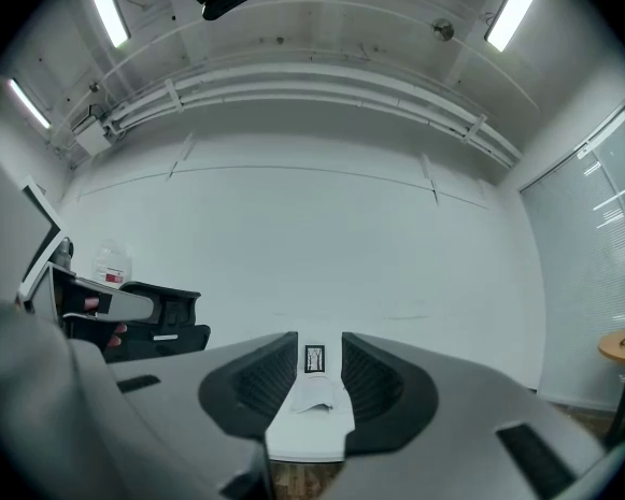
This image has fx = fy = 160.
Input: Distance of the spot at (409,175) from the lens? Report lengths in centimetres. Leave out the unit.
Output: 129.7
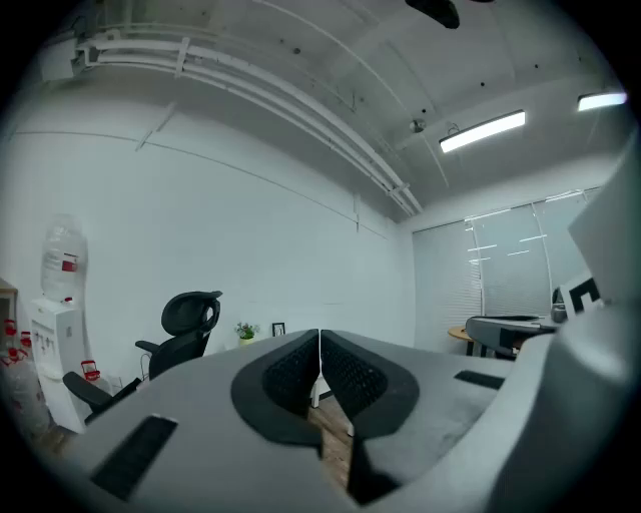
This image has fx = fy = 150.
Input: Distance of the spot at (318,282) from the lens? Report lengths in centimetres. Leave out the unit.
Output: 152.2
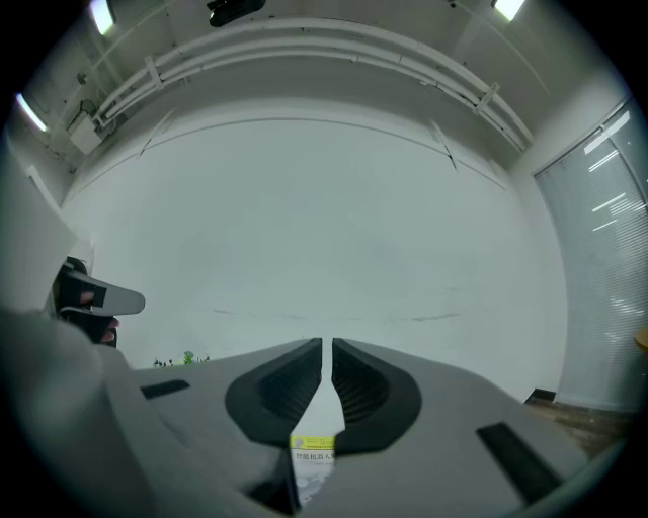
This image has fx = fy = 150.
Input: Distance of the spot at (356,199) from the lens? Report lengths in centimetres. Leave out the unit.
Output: 62.2
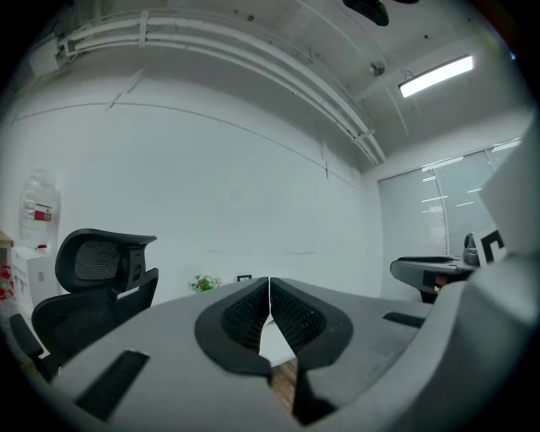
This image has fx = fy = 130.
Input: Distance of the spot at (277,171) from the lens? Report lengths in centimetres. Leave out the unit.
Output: 118.4
